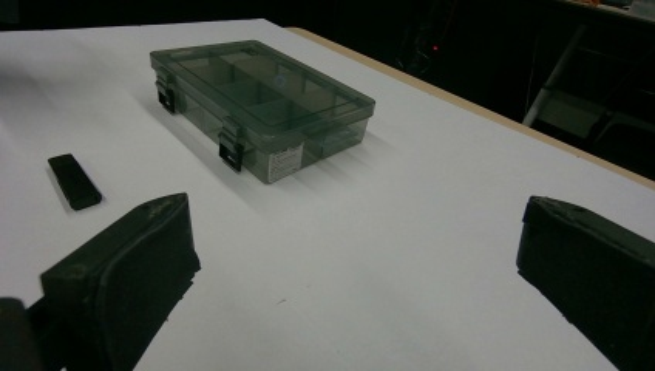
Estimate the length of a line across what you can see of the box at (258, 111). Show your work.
Physical size ≈ 21.1 cm
Edges: (150, 57), (339, 152)
Size in the image = √((339 - 150)² + (152 - 57)²) = 212 px
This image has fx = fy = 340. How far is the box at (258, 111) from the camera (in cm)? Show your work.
Depth = focal length × physical size / size in the image = 340 × 21.1 / 212 = 33.8 cm
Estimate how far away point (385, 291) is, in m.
0.210
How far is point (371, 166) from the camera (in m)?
0.317
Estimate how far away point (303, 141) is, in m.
0.273
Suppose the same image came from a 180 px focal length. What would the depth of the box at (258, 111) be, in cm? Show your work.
Depth = focal length × physical size / size in the image = 180 × 21.1 / 212 = 17.9 cm
